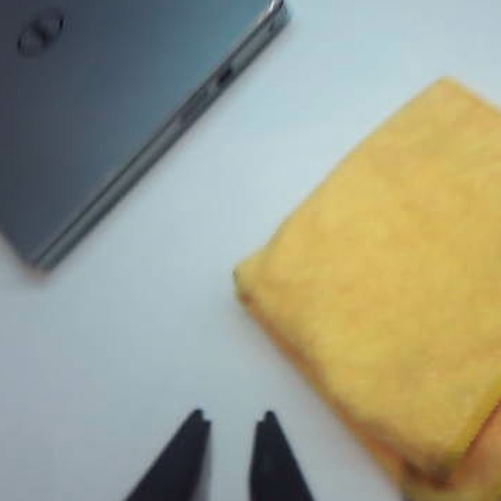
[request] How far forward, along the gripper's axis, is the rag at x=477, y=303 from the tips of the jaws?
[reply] 13.5 centimeters
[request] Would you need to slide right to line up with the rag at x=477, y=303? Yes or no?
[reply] Yes
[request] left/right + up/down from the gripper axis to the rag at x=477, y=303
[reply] 8.0 centimeters to the right, 9.4 centimeters down
